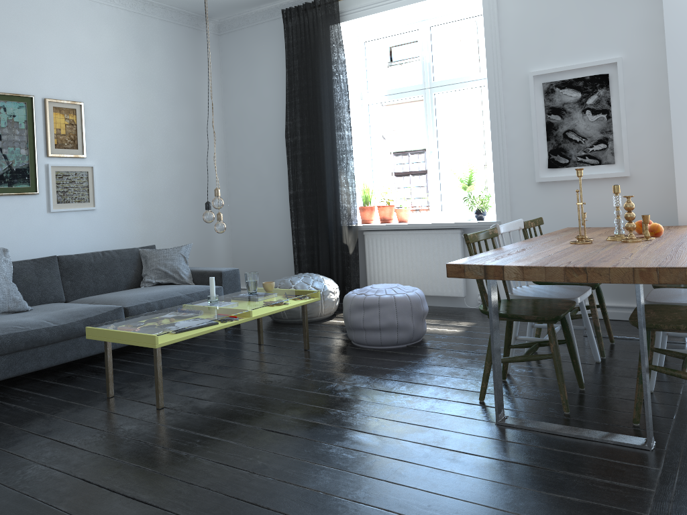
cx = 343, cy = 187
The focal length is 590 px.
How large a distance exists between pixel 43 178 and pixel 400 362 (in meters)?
3.35

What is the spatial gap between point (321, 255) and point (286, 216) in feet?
2.25

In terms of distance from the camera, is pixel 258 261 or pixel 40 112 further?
pixel 258 261

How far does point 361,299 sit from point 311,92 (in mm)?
2502

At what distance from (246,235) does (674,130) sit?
4.28 m

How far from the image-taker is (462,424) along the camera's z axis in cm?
263

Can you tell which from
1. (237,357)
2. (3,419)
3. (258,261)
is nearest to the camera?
(3,419)

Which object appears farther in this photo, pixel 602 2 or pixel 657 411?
pixel 602 2

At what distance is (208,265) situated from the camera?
6397 millimetres

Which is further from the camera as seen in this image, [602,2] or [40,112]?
[40,112]

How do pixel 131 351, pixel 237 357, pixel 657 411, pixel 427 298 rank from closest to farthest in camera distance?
pixel 657 411 < pixel 237 357 < pixel 131 351 < pixel 427 298

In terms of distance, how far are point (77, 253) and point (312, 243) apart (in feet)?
7.01

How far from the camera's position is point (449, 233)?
523cm

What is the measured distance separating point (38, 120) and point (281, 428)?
360cm

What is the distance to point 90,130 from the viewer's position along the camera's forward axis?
17.5 ft

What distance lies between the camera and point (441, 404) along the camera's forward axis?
2.89 metres

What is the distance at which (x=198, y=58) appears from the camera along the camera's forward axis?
6467mm

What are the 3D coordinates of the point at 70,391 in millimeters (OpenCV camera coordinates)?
(-1590, 1195, 3444)

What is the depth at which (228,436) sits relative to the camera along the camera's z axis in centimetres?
264

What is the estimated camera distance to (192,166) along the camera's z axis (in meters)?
6.29

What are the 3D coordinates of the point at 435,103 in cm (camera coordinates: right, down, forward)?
(90, -82, 580)

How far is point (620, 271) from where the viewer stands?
222 centimetres

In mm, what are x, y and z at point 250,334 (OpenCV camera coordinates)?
(-739, 1171, 4698)
